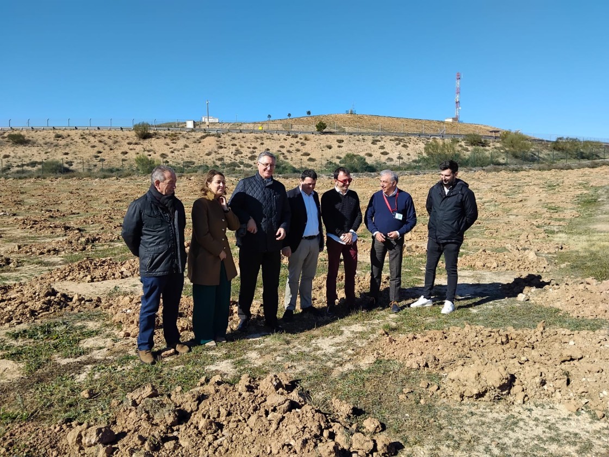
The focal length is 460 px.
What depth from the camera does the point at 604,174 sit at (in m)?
25.1

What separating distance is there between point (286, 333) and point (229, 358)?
2.98ft

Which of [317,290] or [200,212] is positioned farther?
[317,290]

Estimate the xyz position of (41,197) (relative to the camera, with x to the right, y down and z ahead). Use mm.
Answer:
(-12594, -1495, 22203)

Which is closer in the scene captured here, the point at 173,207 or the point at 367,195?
the point at 173,207

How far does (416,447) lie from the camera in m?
3.27

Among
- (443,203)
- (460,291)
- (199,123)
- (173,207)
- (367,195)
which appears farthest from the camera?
(199,123)

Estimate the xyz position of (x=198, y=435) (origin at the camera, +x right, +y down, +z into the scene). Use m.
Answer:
(-0.74, 1.44, 3.23)

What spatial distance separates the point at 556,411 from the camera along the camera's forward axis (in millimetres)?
3703

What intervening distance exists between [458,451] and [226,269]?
9.17 ft

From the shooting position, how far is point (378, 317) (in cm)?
595

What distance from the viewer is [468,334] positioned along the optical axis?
498 cm

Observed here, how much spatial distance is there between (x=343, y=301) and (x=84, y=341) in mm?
3357

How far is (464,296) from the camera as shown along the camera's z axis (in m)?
6.93

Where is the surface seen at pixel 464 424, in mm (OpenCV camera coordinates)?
(1218, 1496, 3545)

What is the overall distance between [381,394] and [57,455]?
8.09 feet

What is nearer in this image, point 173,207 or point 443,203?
point 173,207

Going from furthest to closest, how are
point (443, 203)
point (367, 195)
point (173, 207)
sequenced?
point (367, 195) → point (443, 203) → point (173, 207)

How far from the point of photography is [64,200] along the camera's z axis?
21.0m

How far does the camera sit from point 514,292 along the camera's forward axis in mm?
6926

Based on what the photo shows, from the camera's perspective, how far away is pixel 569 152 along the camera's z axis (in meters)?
48.1

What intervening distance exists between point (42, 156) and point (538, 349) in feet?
178

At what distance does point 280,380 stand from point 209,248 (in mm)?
1537
